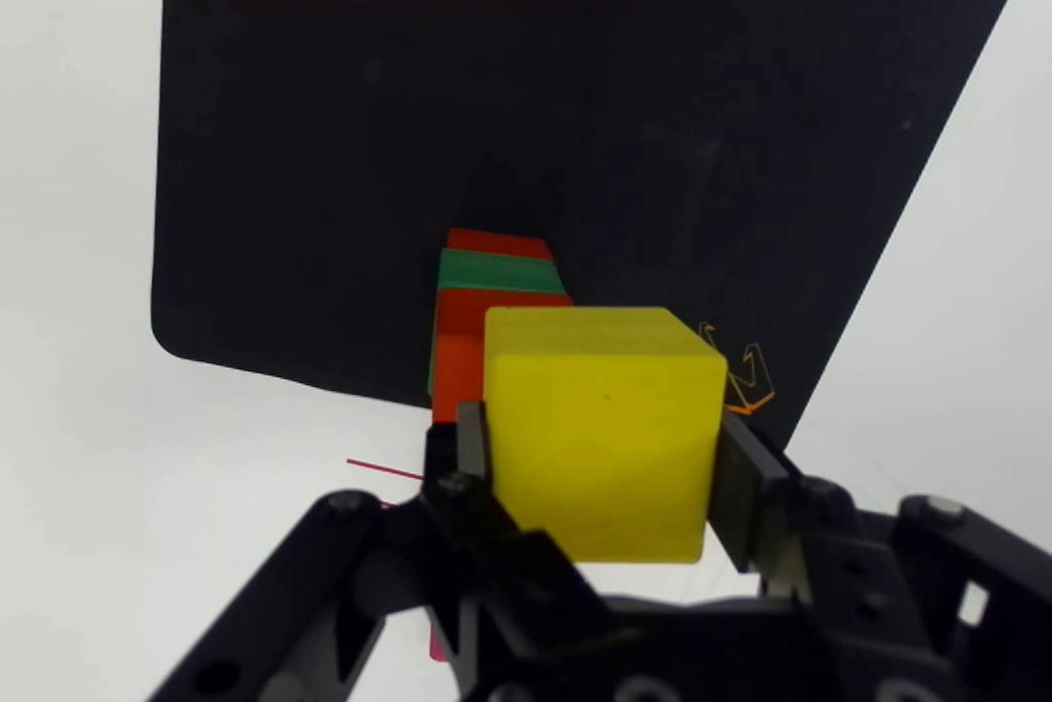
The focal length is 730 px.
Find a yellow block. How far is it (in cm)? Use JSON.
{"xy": [602, 374], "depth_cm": 15.3}
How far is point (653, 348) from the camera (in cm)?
15.8
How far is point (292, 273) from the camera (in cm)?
37.8
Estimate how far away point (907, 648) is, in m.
0.084
